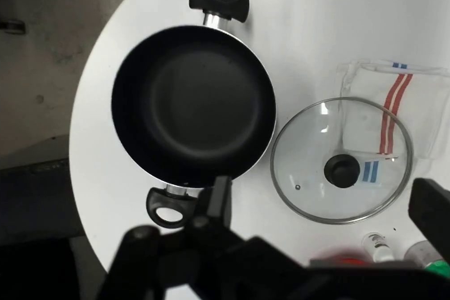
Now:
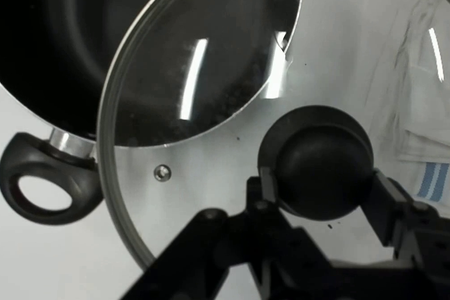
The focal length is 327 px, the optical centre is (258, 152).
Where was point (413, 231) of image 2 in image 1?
on the gripper
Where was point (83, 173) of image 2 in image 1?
[185, 202]
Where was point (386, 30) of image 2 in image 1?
[330, 90]
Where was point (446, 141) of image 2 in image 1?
[369, 151]
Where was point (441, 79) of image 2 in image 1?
[361, 119]
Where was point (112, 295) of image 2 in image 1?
hidden
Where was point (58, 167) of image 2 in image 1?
[173, 201]
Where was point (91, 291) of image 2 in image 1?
hidden
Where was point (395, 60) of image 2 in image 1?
[337, 108]
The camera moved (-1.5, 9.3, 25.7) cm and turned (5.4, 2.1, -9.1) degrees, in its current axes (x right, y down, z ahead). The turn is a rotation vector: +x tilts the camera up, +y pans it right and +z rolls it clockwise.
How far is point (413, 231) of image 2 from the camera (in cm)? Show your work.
Same point in image 1: it moves with the camera, so can't triangulate
Depth ≈ 10.6 cm
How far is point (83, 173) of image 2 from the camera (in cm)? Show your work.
Same point in image 1: (185, 202)
Lens distortion: small
With the camera's turn undone = (185, 202) rotated by (-5.4, -2.1, 9.1) degrees = (161, 221)
Parallax in x = 161 − 83 = 78 px
Pixels from centre = 161 − 258 = -97 px
Depth = (focal length × move right − pixels from centre × move ahead) / parallax = (327 × (-1.5) − (-97) × 25.7) / 78 = (-490.5 − (-2492.9)) / 78 = 2002.4 / 78 = 25.7 cm
